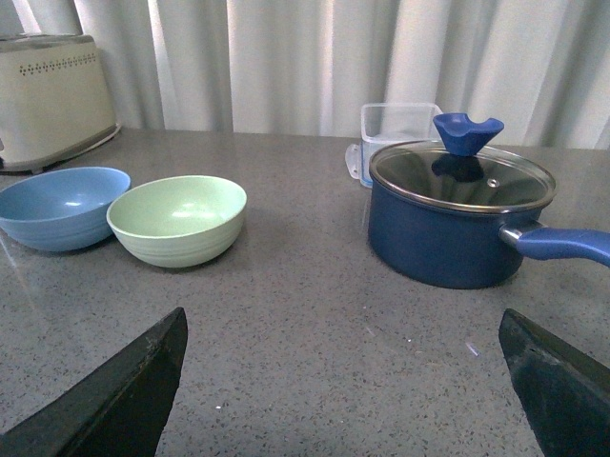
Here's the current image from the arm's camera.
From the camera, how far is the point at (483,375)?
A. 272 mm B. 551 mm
A. 272 mm

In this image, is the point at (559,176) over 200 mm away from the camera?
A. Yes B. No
A. Yes

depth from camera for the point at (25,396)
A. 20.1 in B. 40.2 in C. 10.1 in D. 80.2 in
C. 10.1 in

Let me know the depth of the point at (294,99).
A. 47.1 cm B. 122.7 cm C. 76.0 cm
C. 76.0 cm

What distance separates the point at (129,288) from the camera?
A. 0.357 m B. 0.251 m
A. 0.357 m

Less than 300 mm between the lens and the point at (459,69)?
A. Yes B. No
B. No

